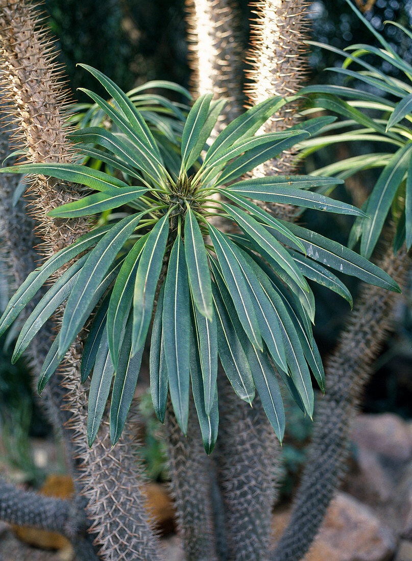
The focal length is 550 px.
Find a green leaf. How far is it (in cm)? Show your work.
Position in the image: (177, 331)
Edge pixels: (177, 236), (184, 433)
Size in pixels = √((184 - 177)² + (433 - 236)²) = 197 px
Real size ≈ 23.0 cm
Depth = focal length · real size / size in pixels = 550 · 23.0 / 197 = 64.2 cm
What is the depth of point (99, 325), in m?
0.728
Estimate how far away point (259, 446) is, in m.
0.904
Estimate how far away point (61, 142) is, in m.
0.719
